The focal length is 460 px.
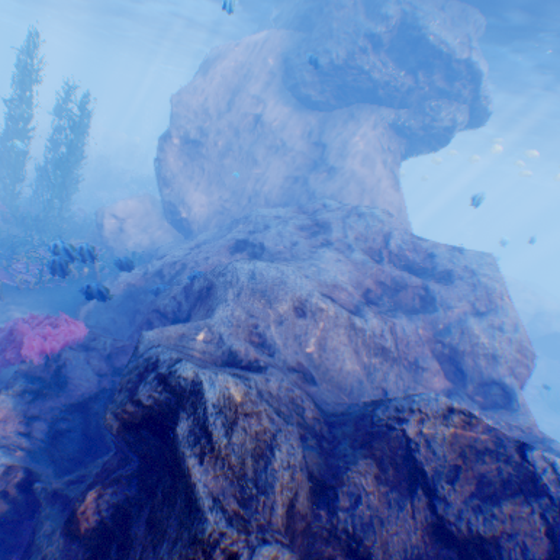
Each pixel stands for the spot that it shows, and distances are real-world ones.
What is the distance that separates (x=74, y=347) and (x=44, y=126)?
44232 mm

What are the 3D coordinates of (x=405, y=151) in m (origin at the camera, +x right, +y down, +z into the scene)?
(4.63, -4.98, 18.59)

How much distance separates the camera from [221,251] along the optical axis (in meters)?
11.7

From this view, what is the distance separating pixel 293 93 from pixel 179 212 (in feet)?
19.9

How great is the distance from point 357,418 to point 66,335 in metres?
5.22

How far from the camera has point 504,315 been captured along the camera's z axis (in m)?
10.2

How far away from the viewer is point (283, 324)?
24.4 ft

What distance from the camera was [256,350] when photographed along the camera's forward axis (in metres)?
6.52

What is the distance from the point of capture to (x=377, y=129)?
1698 centimetres

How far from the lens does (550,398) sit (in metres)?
24.0

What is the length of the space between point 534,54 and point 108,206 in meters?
17.6

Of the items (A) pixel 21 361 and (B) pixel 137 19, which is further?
(B) pixel 137 19

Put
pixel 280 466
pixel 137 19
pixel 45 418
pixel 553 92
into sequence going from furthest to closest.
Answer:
pixel 137 19 → pixel 553 92 → pixel 45 418 → pixel 280 466

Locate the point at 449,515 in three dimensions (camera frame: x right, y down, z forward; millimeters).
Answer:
(1534, 2212, 4750)

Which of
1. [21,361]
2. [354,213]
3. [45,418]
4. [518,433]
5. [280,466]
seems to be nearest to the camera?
[280,466]

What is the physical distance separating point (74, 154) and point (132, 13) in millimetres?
18252

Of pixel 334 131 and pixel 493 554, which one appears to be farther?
pixel 334 131

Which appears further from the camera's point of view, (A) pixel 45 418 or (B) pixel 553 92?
(B) pixel 553 92

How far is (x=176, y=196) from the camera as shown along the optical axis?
1669 centimetres

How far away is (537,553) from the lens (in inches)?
174

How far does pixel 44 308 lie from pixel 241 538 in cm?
977

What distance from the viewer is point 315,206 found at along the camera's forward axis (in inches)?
523

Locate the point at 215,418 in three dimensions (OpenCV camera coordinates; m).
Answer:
(-0.60, 1.22, 4.12)
